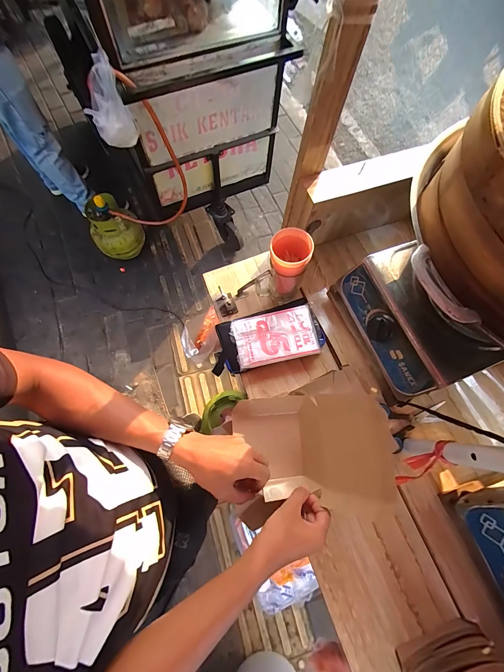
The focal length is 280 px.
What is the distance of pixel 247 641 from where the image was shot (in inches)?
42.21

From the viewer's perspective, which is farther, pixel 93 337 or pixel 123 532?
pixel 93 337

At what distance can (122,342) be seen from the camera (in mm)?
1435

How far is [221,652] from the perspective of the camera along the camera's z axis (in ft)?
3.534

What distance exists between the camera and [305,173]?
0.509 metres

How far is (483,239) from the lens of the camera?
0.323m

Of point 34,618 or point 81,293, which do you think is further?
point 81,293

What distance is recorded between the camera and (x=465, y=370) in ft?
1.586

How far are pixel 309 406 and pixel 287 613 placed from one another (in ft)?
3.785

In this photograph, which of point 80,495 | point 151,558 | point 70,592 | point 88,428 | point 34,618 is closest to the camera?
point 34,618

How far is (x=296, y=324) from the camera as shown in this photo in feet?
1.917

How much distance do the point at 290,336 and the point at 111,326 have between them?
1198 mm

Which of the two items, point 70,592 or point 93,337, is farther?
point 93,337

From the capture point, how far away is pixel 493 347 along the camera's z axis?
19.97 inches

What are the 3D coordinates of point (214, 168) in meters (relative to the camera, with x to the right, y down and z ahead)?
(-0.157, -0.703, 1.195)

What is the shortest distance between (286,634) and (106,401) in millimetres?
1317

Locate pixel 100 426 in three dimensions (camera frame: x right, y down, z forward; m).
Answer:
(-0.207, 0.124, 0.388)

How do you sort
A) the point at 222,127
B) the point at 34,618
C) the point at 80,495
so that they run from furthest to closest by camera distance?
the point at 222,127
the point at 80,495
the point at 34,618

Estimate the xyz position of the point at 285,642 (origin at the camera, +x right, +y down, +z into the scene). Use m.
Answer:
(0.128, 1.170, 1.087)

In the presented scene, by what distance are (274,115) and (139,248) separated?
0.894 metres

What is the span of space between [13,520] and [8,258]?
1.656 metres

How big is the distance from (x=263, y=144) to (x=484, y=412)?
3.977 feet

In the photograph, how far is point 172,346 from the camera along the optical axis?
1.416 m
